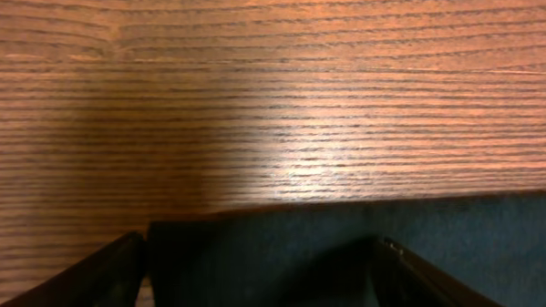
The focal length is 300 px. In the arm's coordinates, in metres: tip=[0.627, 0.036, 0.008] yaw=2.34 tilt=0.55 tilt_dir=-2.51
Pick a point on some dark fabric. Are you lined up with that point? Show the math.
Dark fabric: at (242, 260)
Going straight down, the gripper lands at: (256, 243)
Gap right in the picture ≈ -0.004 m
Gap up in the picture ≈ -0.006 m
Picture right, in the arm's axes = (cos(yaw), sin(yaw)) = (cos(2.34), sin(2.34)) = (-0.696, 0.718)
Picture up, in the arm's axes = (-sin(yaw), cos(yaw)) = (-0.718, -0.696)
Move = gap right × picture right + gap up × picture up = -0.004 × (-0.696, 0.718) + (-0.006) × (-0.718, -0.696) = (0.007, 0.001) m
New position = tip + move = (0.627, 0.036) + (0.007, 0.001) = (0.634, 0.037) m
Distance to move = √(0.007² + 0.001²) = 0.007 m
Lined up (within 0.02 m)? 0.007 < 0.02, so yes
